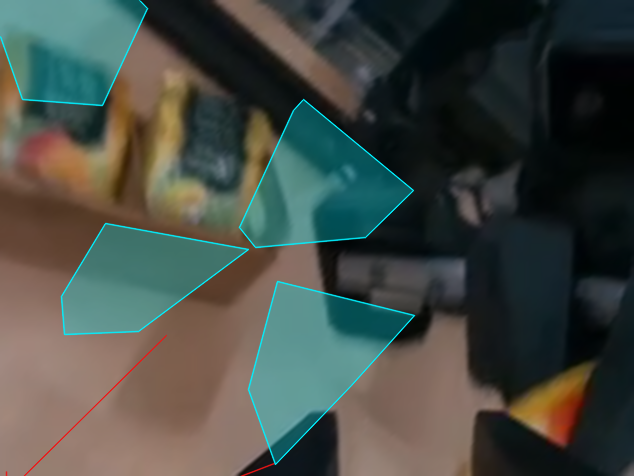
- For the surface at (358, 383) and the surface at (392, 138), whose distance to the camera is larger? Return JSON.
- {"result": "surface at (392, 138)"}
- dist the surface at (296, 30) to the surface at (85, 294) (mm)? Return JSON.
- {"result_mm": 451}
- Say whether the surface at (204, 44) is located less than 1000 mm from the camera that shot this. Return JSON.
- {"result": true}
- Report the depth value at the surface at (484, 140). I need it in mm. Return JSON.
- {"result_mm": 556}
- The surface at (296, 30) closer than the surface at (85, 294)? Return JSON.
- {"result": false}
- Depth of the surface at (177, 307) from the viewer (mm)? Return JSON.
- {"result_mm": 415}
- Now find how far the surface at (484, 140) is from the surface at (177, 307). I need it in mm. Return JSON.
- {"result_mm": 269}
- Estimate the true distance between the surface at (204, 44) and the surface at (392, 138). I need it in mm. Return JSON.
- {"result_mm": 172}
